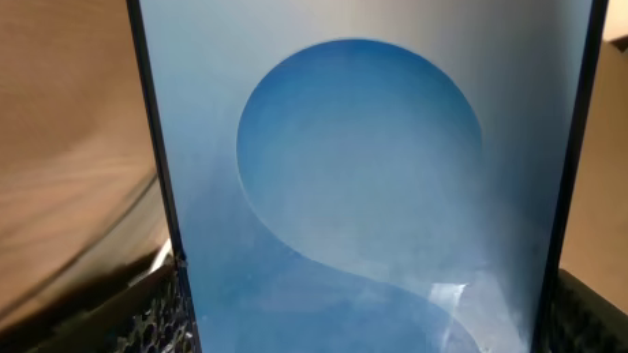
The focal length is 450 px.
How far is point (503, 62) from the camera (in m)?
0.076
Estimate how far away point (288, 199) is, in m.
0.086
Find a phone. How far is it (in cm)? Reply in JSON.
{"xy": [367, 23], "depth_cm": 7.4}
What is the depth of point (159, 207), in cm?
54.1
